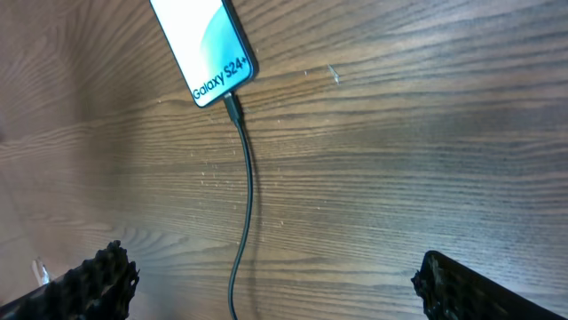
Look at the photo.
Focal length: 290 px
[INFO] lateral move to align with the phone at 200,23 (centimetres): 6.7 left
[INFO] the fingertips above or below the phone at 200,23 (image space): below
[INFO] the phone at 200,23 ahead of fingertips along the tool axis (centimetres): 18.3
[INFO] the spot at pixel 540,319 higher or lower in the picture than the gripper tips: lower
